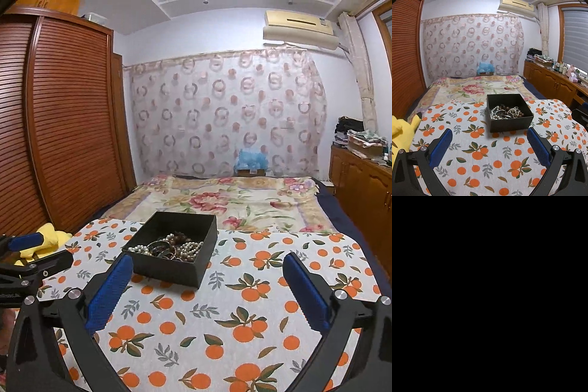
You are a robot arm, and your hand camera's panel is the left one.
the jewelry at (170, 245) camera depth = 322 millimetres
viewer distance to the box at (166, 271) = 262 millimetres
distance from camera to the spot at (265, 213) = 970 millimetres
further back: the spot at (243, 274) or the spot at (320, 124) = The spot at (320, 124)
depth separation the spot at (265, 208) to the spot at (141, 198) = 235 millimetres
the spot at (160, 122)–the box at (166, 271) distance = 2154 millimetres
